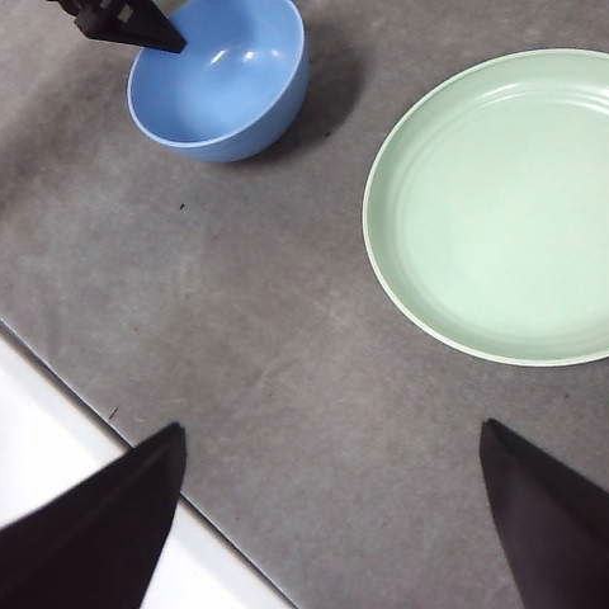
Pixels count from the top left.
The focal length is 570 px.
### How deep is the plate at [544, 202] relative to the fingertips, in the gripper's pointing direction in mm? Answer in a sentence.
In the gripper's forward direction, the gap from the tips to the plate at [544, 202] measures 244mm.

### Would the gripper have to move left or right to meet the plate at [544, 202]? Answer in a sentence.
With the gripper as reference, the plate at [544, 202] sits to the right.

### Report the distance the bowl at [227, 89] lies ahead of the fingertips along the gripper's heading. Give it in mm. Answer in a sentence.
In the gripper's forward direction, the gap from the tips to the bowl at [227, 89] measures 384mm.

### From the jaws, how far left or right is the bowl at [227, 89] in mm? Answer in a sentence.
Lining my fingers up with the bowl at [227, 89] takes a sideways move of 83mm left.

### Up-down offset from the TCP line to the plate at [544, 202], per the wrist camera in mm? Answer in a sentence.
In the wrist camera image, the vertical offset of the plate at [544, 202] from the gripper's pointing line is 3mm up.

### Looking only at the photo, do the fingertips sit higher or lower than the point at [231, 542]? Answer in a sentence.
In the photo, the fingertips appear higher than the point at [231, 542].

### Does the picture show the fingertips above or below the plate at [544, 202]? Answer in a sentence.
The fingertips appear below the plate at [544, 202] in the picture.

